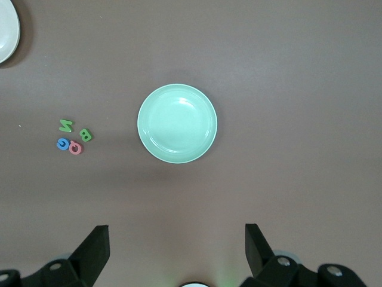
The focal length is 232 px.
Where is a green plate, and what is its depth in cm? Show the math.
Location: (177, 123)
Edge pixels: (137, 123), (217, 123)
Apparent size = 217 - 137 = 80 px
Physical size: about 19.8 cm
Depth = focal length * physical size / apparent size = 232 * 19.8 / 80 = 57.4 cm
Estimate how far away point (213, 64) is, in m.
0.57
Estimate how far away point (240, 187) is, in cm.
62.7
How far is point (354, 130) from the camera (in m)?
0.59
